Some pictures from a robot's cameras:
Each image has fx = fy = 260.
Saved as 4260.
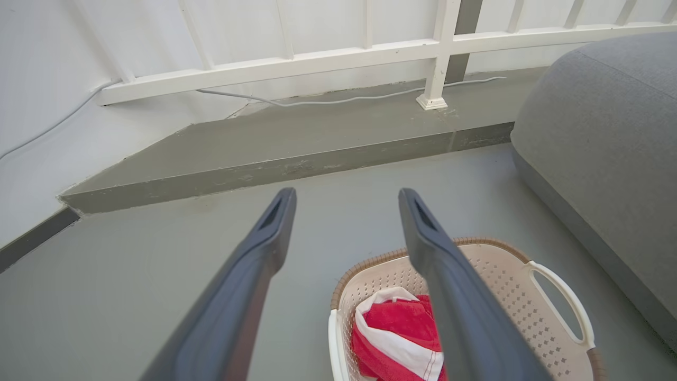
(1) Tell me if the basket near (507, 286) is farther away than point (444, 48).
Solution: Nope.
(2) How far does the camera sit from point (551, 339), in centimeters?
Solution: Roughly 31.8 cm.
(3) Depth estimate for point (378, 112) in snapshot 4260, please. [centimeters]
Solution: Roughly 77.7 cm.
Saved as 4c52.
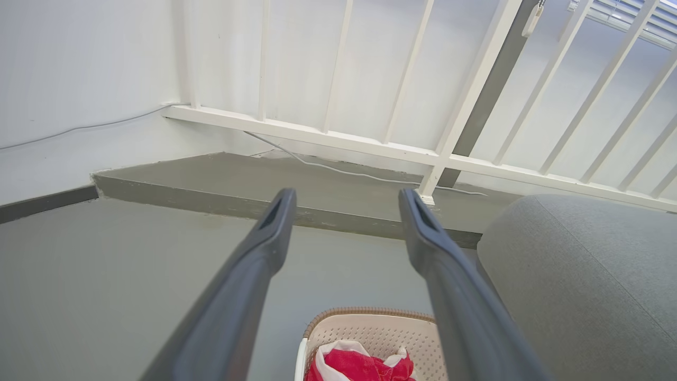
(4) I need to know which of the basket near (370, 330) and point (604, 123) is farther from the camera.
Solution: Point (604, 123).
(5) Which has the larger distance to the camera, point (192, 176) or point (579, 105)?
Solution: Point (579, 105).
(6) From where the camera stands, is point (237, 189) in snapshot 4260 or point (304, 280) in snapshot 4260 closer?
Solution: Point (304, 280) in snapshot 4260.
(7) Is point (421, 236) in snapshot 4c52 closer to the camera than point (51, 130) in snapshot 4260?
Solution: Yep.
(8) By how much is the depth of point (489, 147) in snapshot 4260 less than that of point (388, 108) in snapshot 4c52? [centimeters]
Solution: 26.9 cm.
